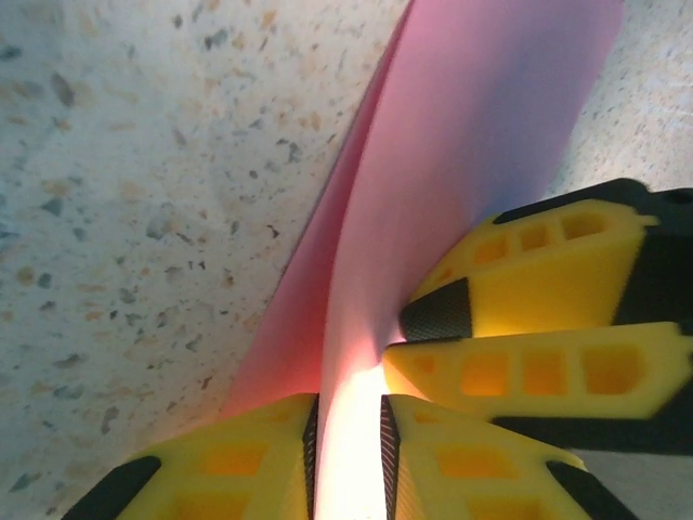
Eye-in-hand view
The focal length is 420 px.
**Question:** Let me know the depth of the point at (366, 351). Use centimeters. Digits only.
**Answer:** 11

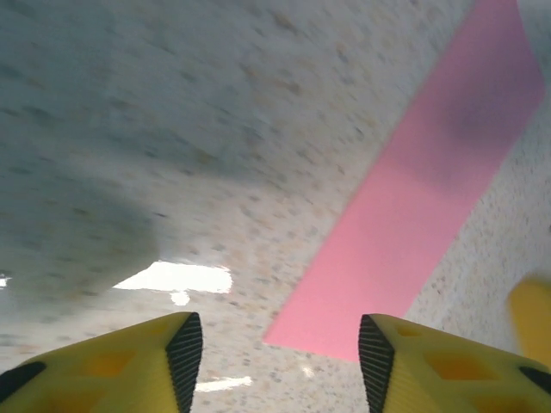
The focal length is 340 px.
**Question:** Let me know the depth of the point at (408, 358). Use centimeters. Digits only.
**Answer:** 7

